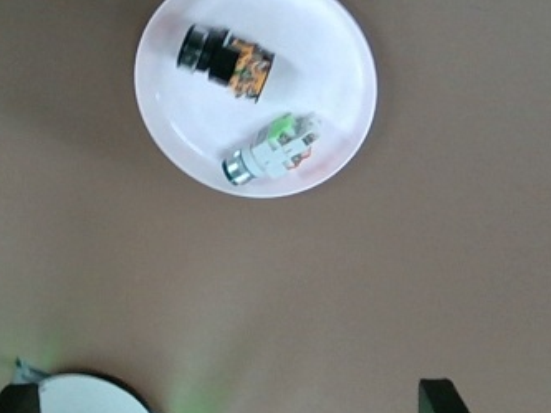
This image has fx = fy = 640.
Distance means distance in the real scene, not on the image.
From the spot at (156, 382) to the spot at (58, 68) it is 0.343 m.
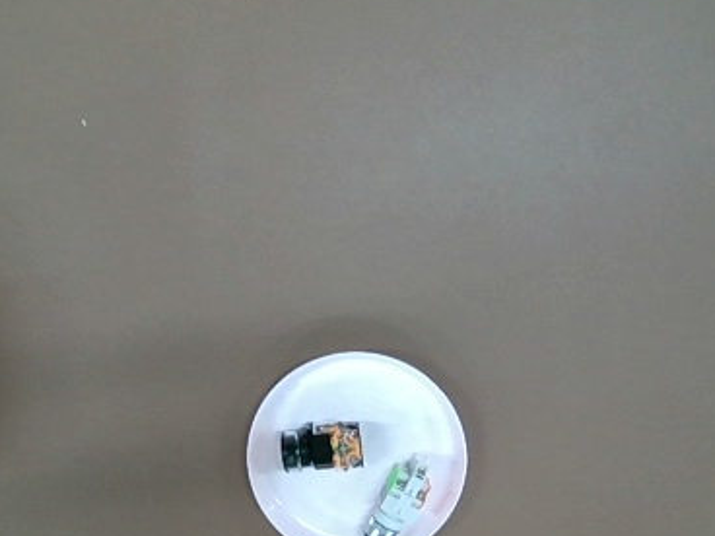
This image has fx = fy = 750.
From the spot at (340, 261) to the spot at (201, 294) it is 0.121 m.
